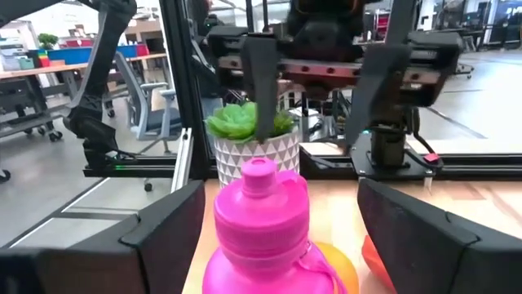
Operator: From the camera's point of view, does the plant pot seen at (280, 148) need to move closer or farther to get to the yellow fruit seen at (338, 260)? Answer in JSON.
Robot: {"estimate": "closer"}
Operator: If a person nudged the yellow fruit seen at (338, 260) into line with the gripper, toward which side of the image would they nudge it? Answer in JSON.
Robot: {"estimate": "left"}
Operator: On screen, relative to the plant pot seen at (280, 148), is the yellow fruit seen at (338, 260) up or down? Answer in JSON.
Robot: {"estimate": "down"}
